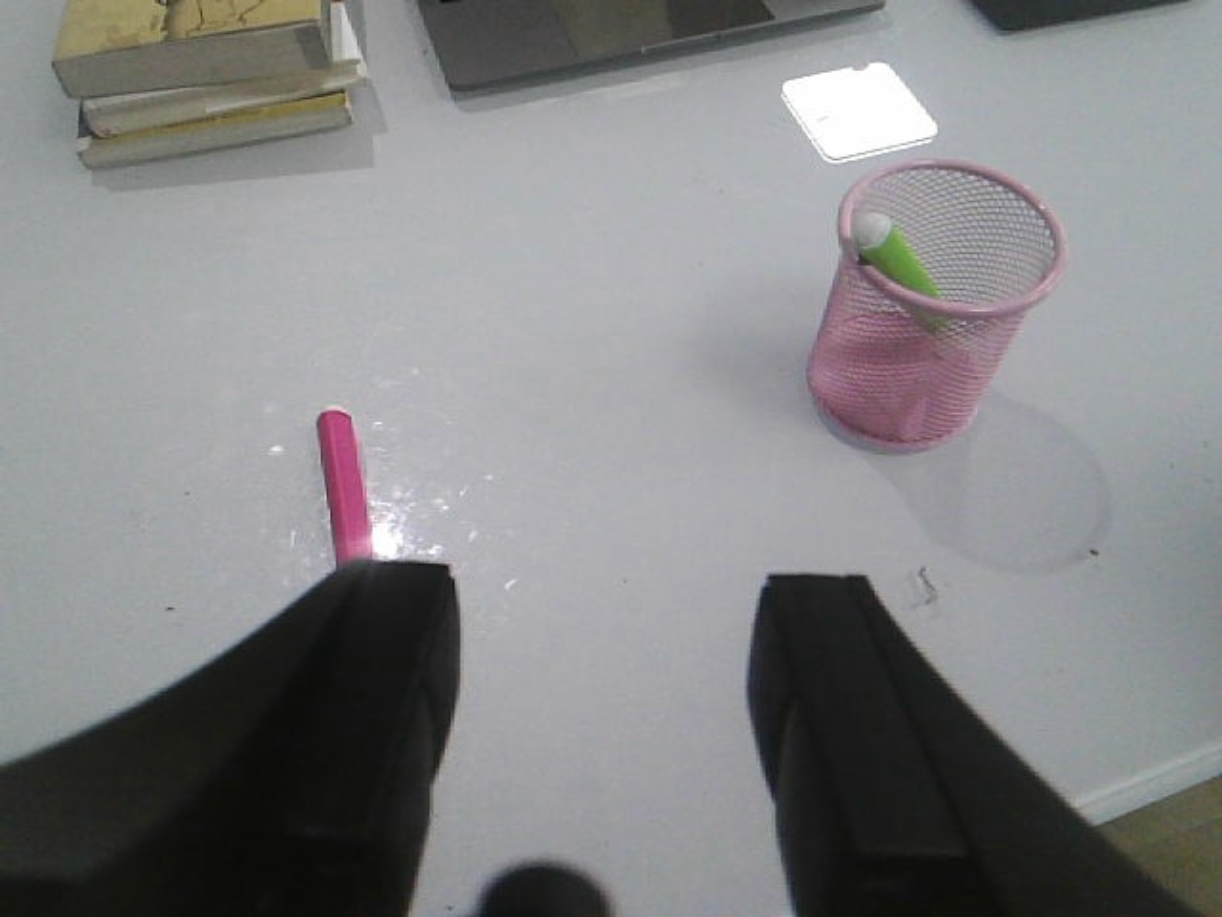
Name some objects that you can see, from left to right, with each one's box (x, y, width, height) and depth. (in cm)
1. black object: [0, 562, 458, 355], 8.2 cm
2. book: [53, 0, 277, 97], 50.7 cm
3. book: [78, 92, 273, 76], 55.5 cm
4. book: [80, 0, 289, 138], 52.7 cm
5. pink marker: [317, 409, 55, 156], 41.3 cm
6. black object: [748, 575, 445, 342], 7.7 cm
7. white square paper: [783, 63, 155, 99], 57.6 cm
8. pink mesh pen holder: [808, 160, 256, 291], 39.0 cm
9. green marker: [852, 212, 95, 120], 35.5 cm

